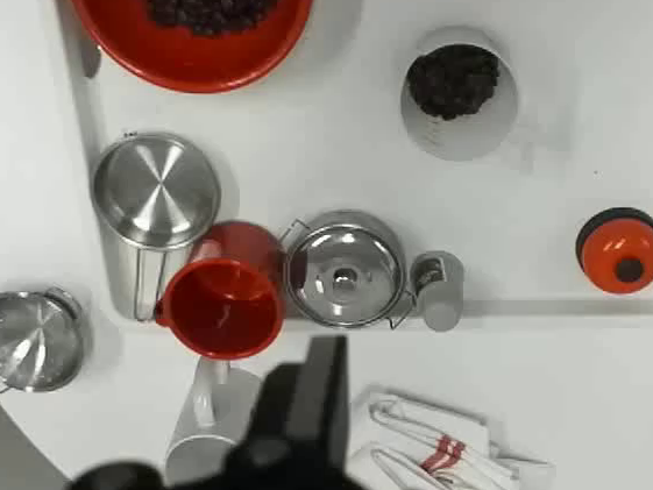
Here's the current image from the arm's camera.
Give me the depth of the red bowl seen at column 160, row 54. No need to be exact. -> 647 mm
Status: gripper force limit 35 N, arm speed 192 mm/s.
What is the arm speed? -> 192 mm/s
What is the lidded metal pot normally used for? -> It is normally used for cooking food.
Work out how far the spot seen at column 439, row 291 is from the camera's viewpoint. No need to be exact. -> 692 mm
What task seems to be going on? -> Handling or transferring dark beans between containers
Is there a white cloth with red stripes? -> Yes, a white cloth with red stripes is lying near the bottom.
